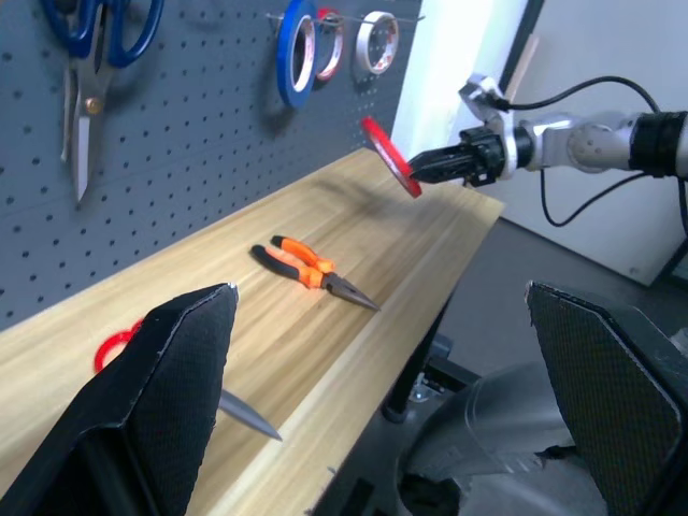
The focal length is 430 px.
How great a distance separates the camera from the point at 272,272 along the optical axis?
0.467 metres

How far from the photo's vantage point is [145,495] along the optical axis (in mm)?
62

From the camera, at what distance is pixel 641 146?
1.433ft

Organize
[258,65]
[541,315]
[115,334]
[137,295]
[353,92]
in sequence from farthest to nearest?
[353,92] > [258,65] > [137,295] > [115,334] > [541,315]

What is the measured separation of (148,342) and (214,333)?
0.020 m

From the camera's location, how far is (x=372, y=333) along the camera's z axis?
16.51 inches

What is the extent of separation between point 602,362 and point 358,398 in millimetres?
300

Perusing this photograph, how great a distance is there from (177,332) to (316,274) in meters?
0.382

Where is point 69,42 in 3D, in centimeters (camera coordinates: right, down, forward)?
(-17.4, -13.9, 26.5)

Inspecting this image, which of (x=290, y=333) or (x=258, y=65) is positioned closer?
(x=290, y=333)

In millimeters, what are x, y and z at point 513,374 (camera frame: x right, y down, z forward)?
(179, 120, 448)

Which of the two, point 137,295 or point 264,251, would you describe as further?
point 264,251

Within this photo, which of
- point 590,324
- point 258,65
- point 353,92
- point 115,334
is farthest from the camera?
point 353,92

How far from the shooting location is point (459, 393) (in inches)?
20.36

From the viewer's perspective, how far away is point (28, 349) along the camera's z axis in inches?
13.24

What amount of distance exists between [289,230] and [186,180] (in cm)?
14.0

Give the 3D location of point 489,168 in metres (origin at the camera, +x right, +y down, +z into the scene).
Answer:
(0.175, -0.113, 0.510)

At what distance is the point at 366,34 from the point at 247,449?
552 millimetres

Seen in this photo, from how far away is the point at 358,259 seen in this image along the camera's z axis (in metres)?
0.514

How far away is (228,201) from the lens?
0.531 meters

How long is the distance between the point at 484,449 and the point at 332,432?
9.01 inches

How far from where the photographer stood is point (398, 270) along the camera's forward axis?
1.671 ft

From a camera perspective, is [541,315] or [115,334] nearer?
[541,315]
